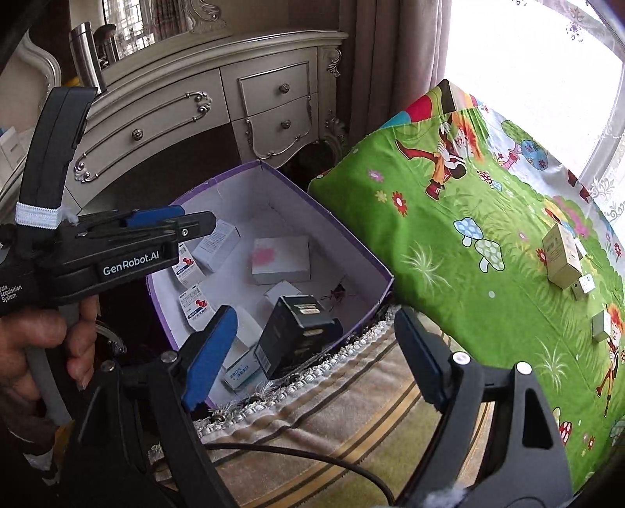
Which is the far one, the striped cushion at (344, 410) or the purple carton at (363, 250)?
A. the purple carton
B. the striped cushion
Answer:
A. the purple carton
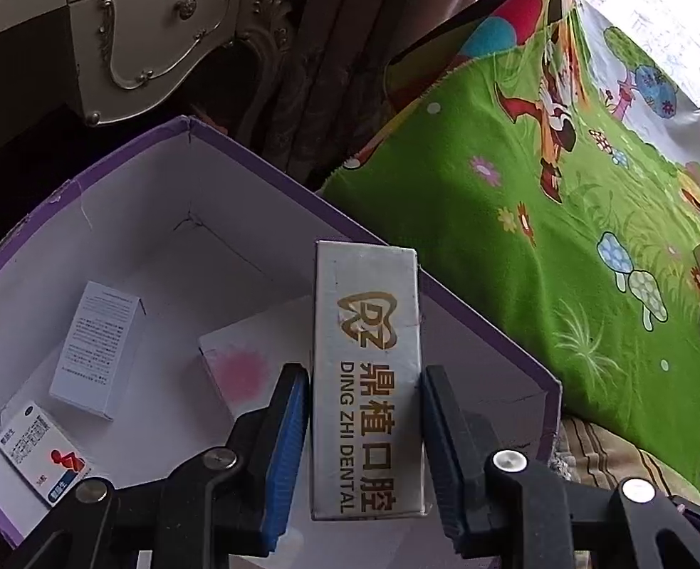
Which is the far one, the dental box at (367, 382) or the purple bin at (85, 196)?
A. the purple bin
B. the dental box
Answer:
A. the purple bin
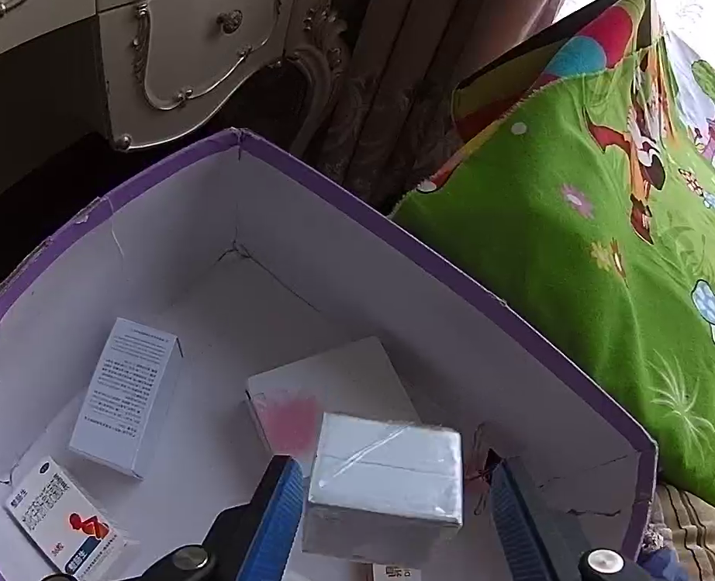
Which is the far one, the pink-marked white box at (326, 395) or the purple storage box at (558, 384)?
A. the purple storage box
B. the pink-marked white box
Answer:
B. the pink-marked white box
